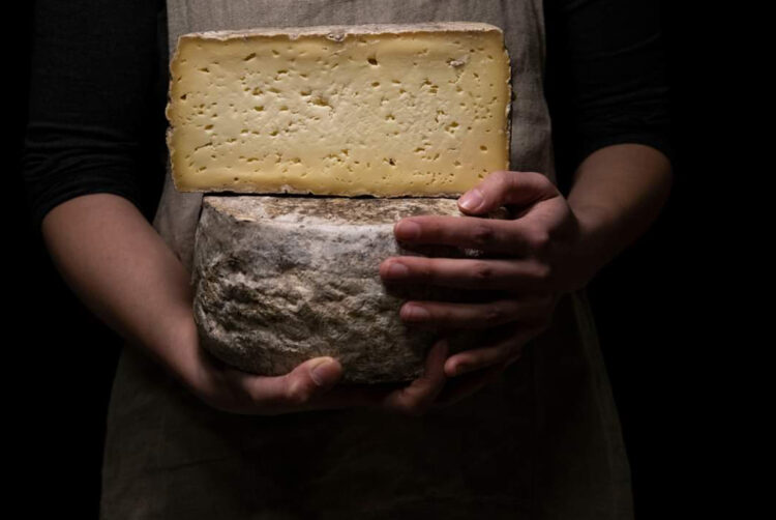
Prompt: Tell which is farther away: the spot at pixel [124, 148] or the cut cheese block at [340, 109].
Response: spot at pixel [124, 148]

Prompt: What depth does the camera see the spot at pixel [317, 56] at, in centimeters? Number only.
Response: 73.2

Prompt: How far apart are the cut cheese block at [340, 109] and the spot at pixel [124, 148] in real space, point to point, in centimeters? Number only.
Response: 18.9

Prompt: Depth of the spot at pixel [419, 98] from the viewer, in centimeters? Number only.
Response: 73.7

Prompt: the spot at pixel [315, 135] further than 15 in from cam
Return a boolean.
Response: True

